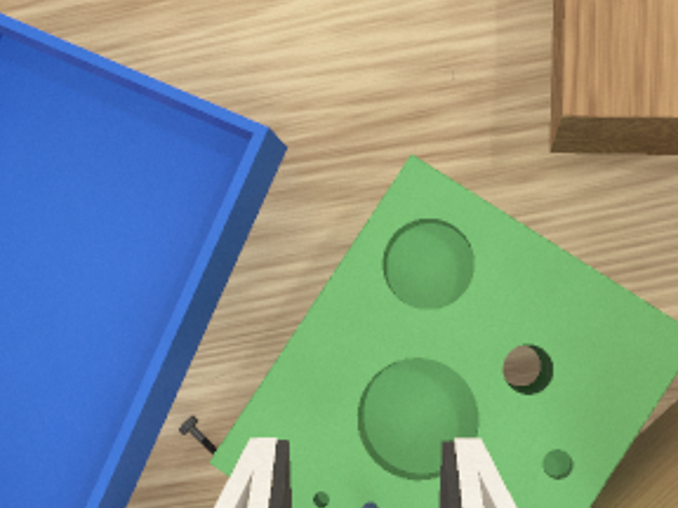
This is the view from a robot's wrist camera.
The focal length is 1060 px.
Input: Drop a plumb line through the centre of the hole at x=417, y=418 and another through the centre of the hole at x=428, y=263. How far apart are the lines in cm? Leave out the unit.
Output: 4
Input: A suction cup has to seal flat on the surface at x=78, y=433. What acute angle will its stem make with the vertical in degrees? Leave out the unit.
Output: 0
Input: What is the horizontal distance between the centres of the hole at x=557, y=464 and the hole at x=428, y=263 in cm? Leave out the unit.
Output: 6
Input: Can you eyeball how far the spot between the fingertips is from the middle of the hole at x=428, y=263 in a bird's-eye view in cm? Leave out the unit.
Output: 4
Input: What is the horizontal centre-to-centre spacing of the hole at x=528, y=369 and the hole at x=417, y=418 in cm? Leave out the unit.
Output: 3
